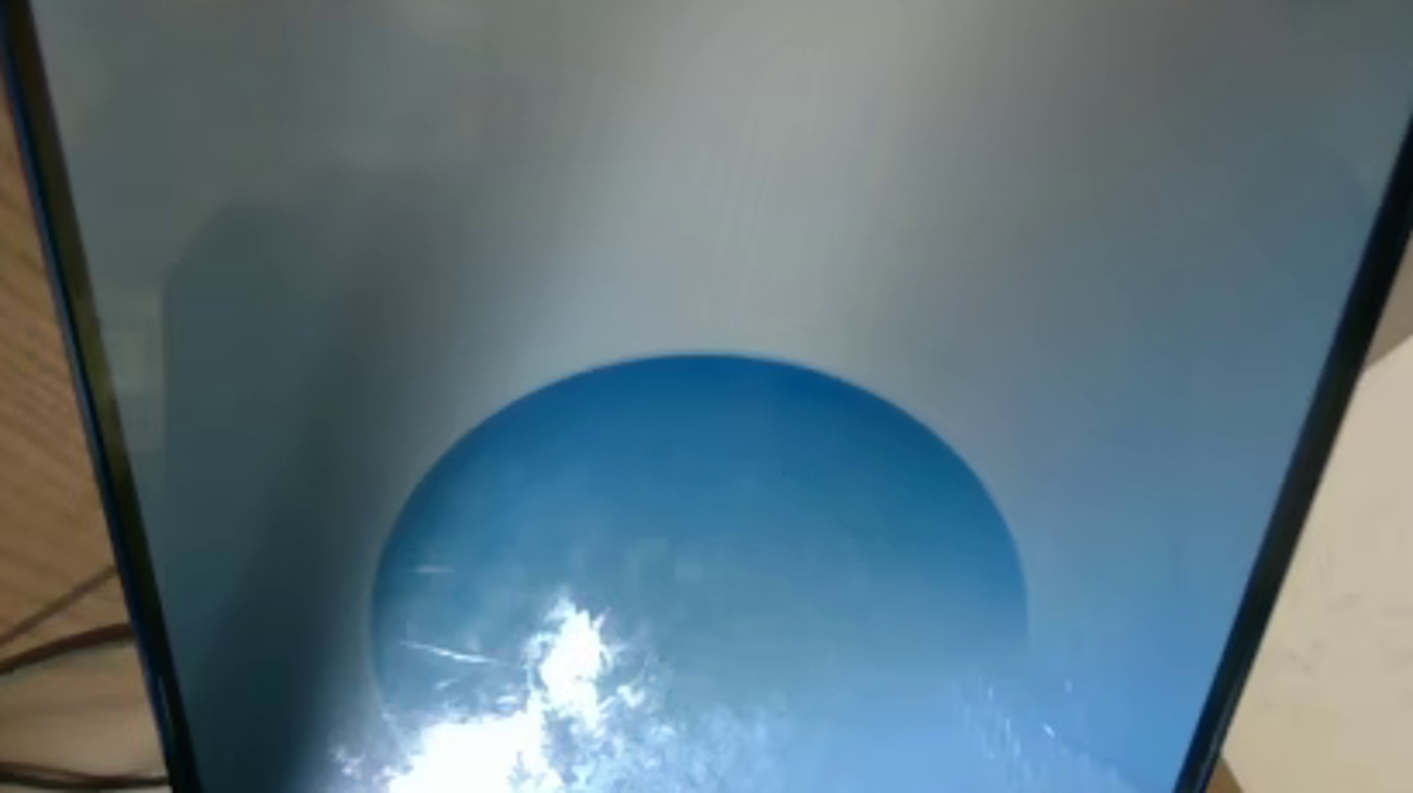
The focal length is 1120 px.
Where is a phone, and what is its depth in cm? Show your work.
Pixel: (725, 256)
Edges: (105, 496), (1307, 496)
Size in pixels = 1307 − 105 = 1202 px
Actual size ≈ 7.8 cm
Depth = focal length × actual size / size in pixels = 1120 × 7.8 / 1202 = 7.3 cm
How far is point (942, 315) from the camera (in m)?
0.068
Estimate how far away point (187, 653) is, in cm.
7.8
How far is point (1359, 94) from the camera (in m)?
0.061
